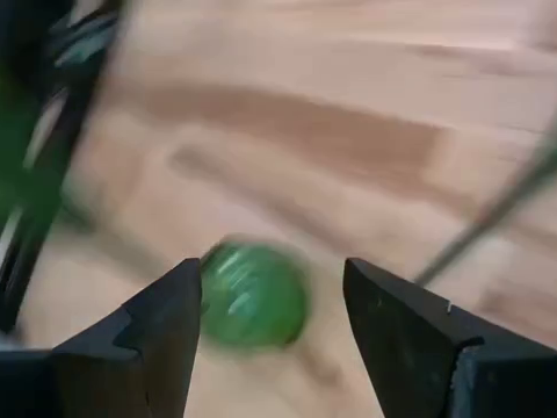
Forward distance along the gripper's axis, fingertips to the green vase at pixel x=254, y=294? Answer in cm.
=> About 8.7 centimeters along the axis.
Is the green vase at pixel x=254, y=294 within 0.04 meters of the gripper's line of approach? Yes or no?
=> no
